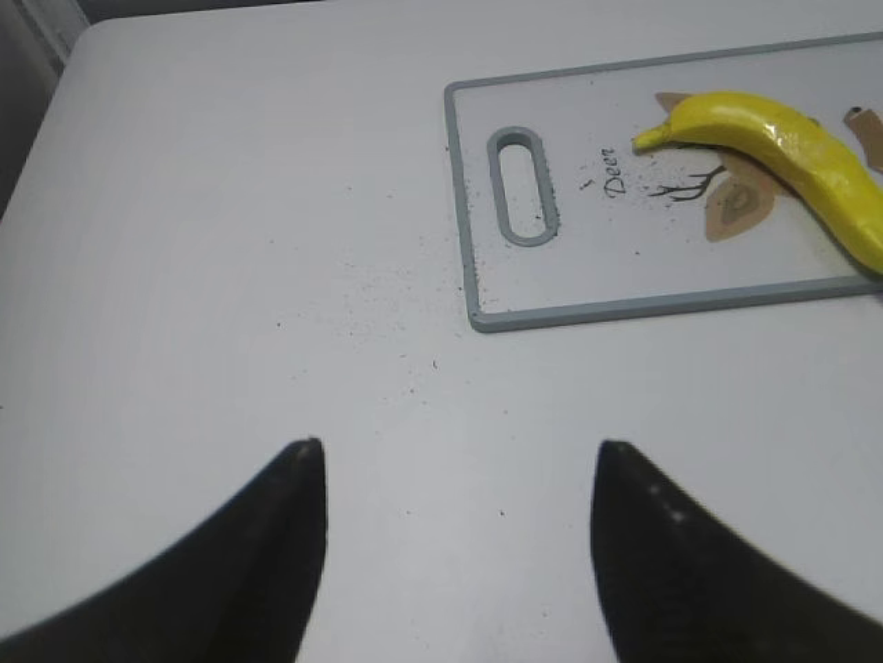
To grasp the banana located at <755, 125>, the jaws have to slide right.
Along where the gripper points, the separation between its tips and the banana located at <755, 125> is 36 centimetres.
